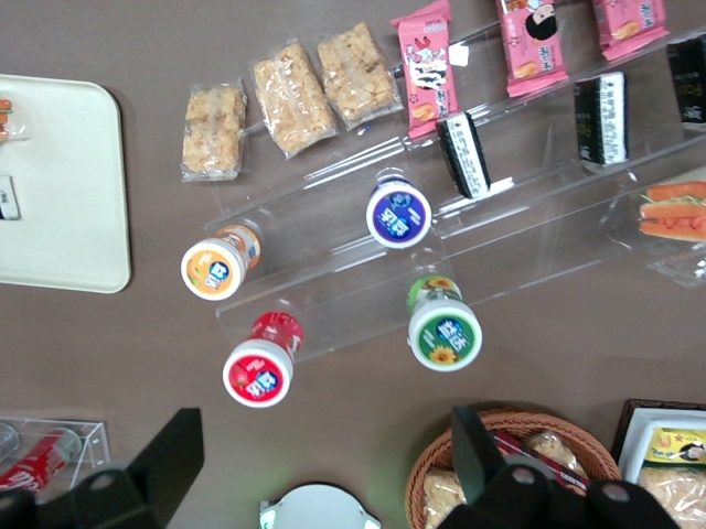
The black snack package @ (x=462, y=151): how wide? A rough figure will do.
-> 3 cm.
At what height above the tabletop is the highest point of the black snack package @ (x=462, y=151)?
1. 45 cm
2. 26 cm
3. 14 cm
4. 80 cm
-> 3
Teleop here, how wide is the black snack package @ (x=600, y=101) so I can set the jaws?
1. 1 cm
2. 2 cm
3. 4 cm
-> 3
